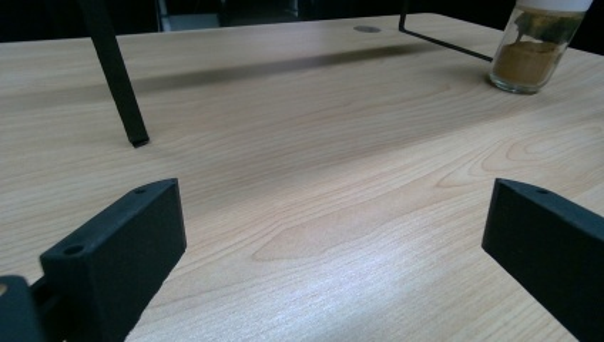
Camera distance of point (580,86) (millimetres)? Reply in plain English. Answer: 315 mm.
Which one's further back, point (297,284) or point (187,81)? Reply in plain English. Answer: That's point (187,81).
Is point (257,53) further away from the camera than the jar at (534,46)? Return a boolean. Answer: True
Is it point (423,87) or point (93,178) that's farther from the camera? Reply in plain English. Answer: Point (423,87) is the farther one.
